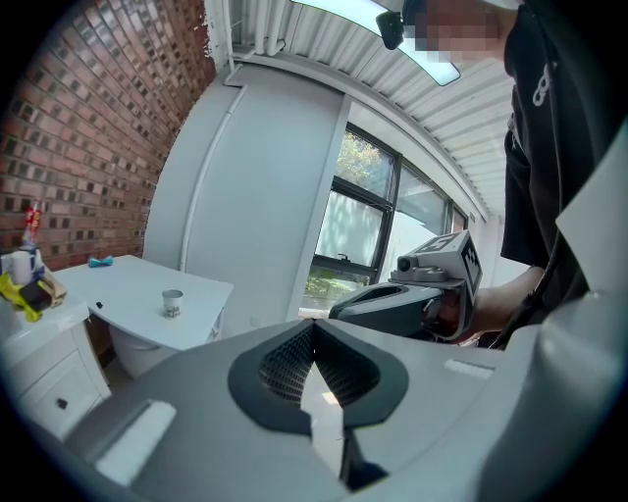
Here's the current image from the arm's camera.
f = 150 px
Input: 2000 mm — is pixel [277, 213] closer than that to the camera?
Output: yes
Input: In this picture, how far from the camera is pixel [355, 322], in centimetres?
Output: The camera sees pixel [355, 322] at a depth of 9.7 cm.
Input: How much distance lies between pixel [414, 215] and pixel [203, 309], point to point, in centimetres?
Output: Taking depth into account, pixel [414, 215] and pixel [203, 309] are 259.7 cm apart.
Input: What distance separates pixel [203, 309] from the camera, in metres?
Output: Looking through the camera, pixel [203, 309] is about 0.501 m away.
